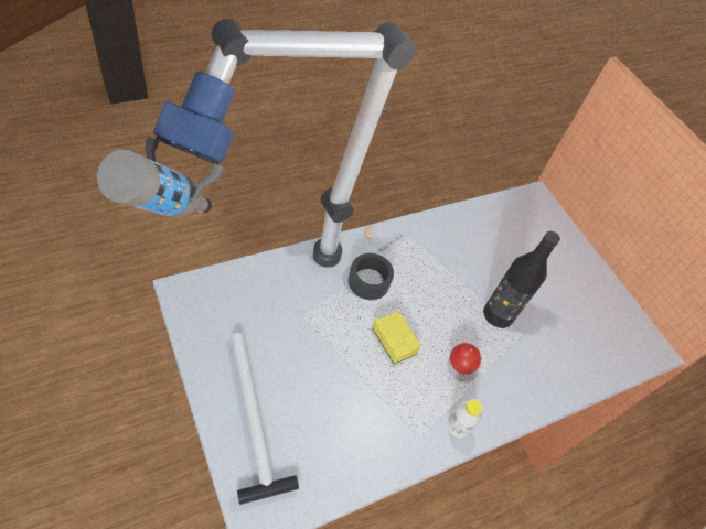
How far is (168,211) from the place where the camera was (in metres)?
0.941

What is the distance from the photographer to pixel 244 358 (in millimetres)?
1195

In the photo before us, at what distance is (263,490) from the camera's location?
1.051 meters

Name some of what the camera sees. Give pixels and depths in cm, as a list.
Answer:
- bottle (148, 185): 83.3 cm
- hammer (256, 435): 110.7 cm

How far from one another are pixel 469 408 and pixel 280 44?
742 millimetres

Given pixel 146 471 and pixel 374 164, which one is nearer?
pixel 146 471

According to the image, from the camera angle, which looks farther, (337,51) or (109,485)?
(109,485)

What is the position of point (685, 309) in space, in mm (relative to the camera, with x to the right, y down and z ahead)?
(769, 103, 1345)

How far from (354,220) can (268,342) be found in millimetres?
1440

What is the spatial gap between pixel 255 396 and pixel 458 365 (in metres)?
0.429

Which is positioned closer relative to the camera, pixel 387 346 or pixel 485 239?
pixel 387 346

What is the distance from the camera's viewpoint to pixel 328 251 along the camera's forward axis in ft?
4.454

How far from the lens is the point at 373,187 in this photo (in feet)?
9.084

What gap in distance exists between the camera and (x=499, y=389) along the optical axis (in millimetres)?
1271

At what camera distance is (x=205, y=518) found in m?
1.834

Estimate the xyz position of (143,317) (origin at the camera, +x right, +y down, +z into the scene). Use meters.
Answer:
(-0.790, 0.202, 2.199)

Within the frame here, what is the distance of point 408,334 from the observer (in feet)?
4.169

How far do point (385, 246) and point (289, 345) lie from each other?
0.361m
